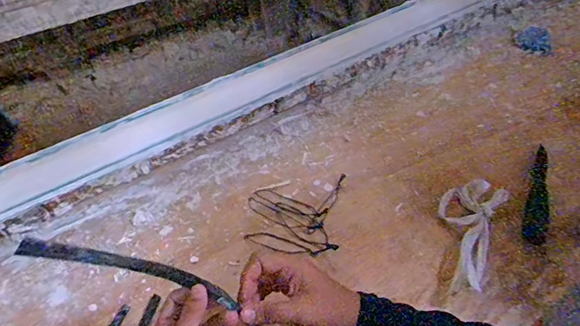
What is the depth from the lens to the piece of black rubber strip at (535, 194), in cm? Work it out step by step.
Opposite edges: (542, 144), (533, 244)
Real size across the line of sight ≈ 14.3 cm
Size in pixels = √((542 − 533)² + (244 − 144)²) = 100 px
Focal length ≈ 400 px
Depth = focal length × real size ÷ size in pixels = 400 × 14.3 ÷ 100 = 57.2 cm
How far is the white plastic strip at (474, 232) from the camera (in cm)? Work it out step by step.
Opposite edges: (483, 179), (450, 290)
Real size across the line of sight ≈ 15.5 cm
Size in pixels = √((483 − 450)² + (290 − 179)²) = 116 px
Depth = focal length × real size ÷ size in pixels = 400 × 15.5 ÷ 116 = 53.4 cm
